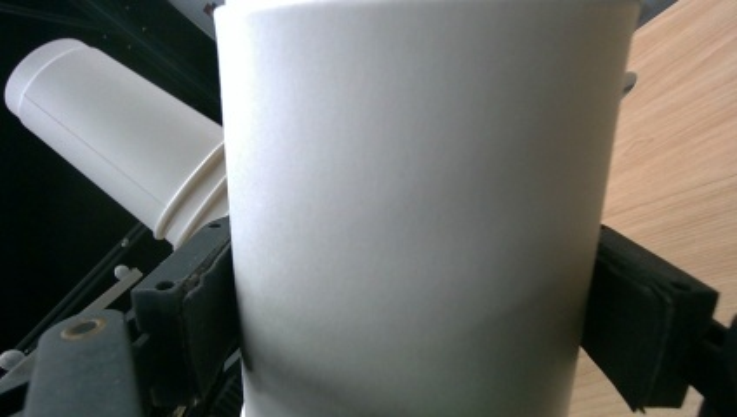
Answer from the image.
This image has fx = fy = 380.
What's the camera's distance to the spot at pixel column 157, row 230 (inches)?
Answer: 9.0 inches
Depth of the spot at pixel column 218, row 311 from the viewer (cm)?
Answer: 7.3 centimetres
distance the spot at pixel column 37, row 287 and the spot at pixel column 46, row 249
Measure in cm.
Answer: 11.6 centimetres
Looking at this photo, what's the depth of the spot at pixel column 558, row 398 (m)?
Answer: 0.076 metres
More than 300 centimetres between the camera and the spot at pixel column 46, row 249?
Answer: nope
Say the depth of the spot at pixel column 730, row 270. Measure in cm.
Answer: 18.7 centimetres
